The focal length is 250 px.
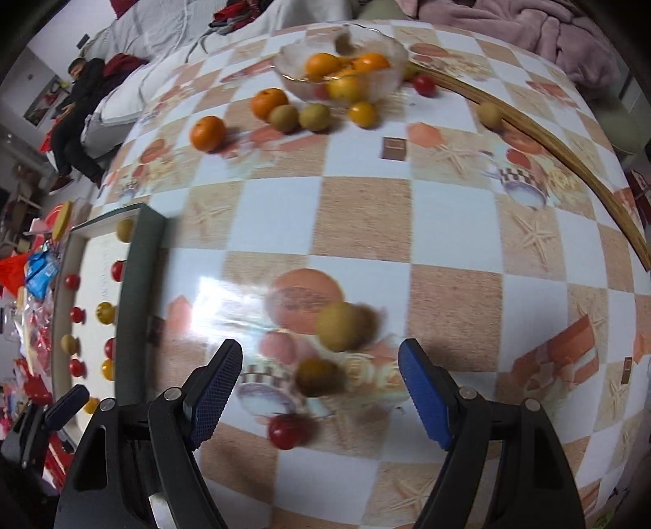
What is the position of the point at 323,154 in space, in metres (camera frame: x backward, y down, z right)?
(-0.183, -0.098, 0.003)

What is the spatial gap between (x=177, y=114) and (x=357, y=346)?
379 mm

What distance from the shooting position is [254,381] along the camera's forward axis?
0.152 m

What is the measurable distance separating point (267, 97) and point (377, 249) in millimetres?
171

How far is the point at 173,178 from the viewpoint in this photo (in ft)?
0.723

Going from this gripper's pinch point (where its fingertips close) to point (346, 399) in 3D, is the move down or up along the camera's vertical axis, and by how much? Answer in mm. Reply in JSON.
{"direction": "down", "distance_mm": 36}

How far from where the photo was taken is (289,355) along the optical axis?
151 millimetres

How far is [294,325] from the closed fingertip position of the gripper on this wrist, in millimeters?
32

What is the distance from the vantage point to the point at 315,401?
0.462ft

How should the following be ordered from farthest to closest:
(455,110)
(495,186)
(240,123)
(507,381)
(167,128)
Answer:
(167,128), (240,123), (455,110), (495,186), (507,381)

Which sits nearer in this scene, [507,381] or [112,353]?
[507,381]

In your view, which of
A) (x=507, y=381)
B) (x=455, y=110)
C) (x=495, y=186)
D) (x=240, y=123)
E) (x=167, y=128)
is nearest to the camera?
(x=507, y=381)

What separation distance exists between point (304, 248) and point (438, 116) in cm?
17.0

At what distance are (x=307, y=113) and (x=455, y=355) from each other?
0.680 ft

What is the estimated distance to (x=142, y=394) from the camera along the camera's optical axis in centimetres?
16.3

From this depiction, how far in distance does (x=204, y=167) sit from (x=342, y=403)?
0.236 metres

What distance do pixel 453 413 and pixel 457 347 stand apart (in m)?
0.079

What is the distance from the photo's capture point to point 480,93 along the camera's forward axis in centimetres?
15.9

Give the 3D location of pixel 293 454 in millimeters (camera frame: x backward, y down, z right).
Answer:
(-134, 116, -17)

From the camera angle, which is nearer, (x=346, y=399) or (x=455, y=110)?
(x=346, y=399)

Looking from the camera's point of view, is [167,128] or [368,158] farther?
[167,128]

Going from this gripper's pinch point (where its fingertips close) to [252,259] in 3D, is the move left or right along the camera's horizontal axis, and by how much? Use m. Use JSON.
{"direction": "left", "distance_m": 0.048}

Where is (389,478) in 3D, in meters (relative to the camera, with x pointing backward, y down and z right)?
(-0.117, 0.128, 0.045)

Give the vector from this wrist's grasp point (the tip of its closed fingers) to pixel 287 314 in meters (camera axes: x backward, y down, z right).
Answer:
(-0.029, -0.013, -0.021)

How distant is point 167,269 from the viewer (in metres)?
0.190

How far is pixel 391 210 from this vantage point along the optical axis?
0.159 m

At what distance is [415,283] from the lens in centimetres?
14.5
